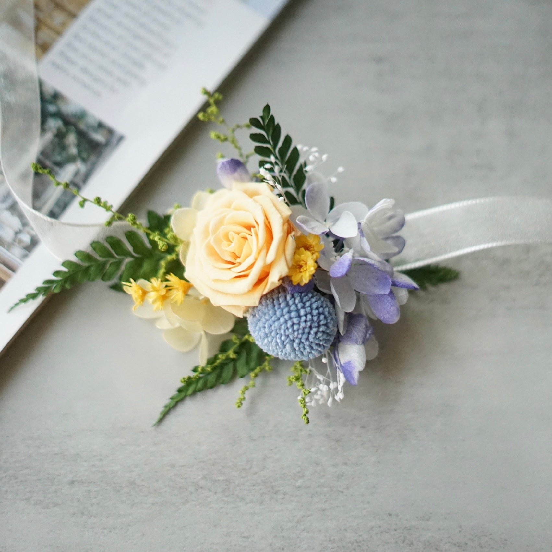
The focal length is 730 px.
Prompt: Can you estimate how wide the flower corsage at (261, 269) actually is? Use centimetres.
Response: I'd say 10.6 cm.

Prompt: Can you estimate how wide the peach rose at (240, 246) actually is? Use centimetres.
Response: I'd say 4.3 cm.

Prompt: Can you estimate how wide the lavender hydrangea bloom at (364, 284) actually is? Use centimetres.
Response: I'd say 3.5 cm.

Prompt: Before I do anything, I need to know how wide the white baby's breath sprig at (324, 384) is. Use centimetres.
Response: That'd be about 1.5 cm.

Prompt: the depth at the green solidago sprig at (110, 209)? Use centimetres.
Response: I'd estimate 25.5 cm.

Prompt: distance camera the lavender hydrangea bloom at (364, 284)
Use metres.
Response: The camera is 0.251 m from the lavender hydrangea bloom at (364, 284).

